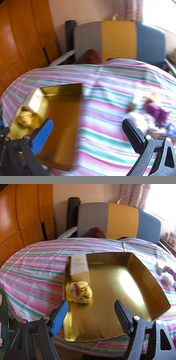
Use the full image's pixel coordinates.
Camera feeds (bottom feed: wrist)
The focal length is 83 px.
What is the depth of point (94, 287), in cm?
26.1
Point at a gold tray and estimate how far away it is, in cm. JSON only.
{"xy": [104, 305], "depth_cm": 21.9}
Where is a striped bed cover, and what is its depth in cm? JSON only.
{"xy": [32, 272], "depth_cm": 31.6}
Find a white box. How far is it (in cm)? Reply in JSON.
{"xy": [79, 265], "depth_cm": 24.8}
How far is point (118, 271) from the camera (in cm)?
31.3
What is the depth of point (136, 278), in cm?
28.4
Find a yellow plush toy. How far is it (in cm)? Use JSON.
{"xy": [79, 293], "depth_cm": 19.6}
